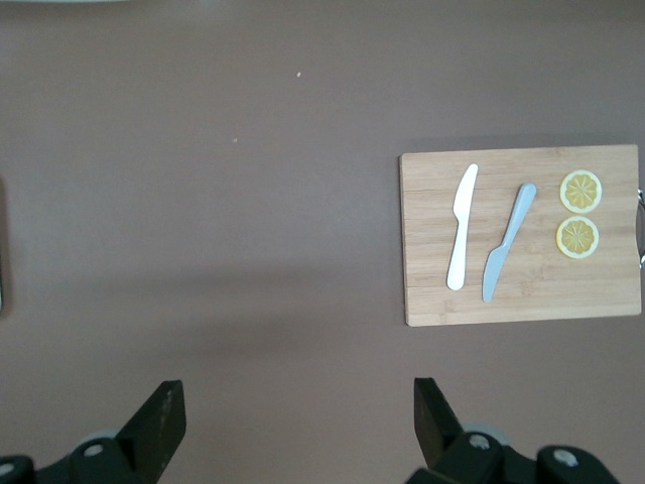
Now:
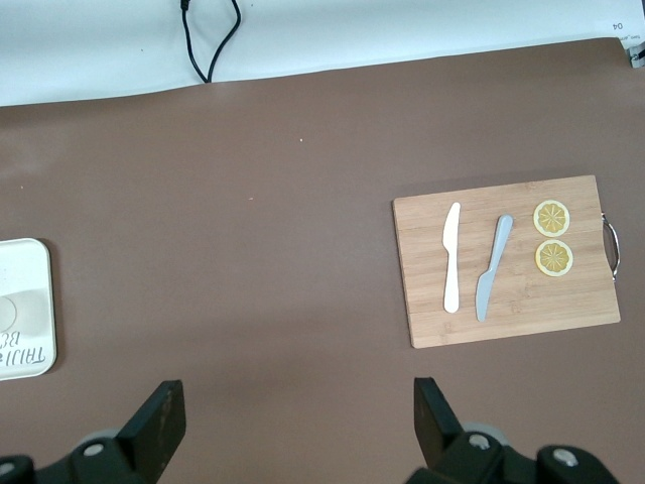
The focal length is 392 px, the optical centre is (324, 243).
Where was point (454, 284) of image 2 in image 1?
[460, 258]
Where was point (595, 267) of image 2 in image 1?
[621, 252]
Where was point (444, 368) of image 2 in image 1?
[441, 350]
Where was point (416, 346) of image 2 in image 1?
[411, 324]
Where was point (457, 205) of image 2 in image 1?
[474, 167]
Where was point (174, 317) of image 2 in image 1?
[139, 271]
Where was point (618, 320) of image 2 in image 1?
[638, 312]
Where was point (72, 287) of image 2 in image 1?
[20, 228]
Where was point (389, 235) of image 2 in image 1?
[392, 196]
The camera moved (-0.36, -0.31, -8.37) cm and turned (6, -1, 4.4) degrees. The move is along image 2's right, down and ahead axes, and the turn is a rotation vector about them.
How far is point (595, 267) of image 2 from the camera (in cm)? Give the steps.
In image 1: (621, 252)
Lens distortion: small
Corrected for the turn = (621, 252) rotated by (-6, 1, -4.4) degrees = (635, 270)
Shift in x = 635 − 595 = 40 px
Pixels from centre = 635 − 324 = 311 px
Depth = (focal length × move right − pixels from centre × move ahead) ÷ shift = (392 × (-0.36) − 311 × (-8.37)) ÷ 40 = (-141.12 − (-2603.07)) ÷ 40 = 2461.95 ÷ 40 = 61.5 cm
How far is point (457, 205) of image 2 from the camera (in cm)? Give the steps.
In image 1: (474, 167)
Lens distortion: small
Corrected for the turn = (474, 167) rotated by (-6, 1, -4.4) degrees = (475, 197)
Shift in x = 475 − 457 = 18 px
Pixels from centre = 475 − 324 = 151 px
Depth = (focal length × move right − pixels from centre × move ahead) ÷ shift = (392 × (-0.36) − 151 × (-8.37)) ÷ 18 = (-141.12 − (-1263.87)) ÷ 18 = 1122.75 ÷ 18 = 62.4 cm
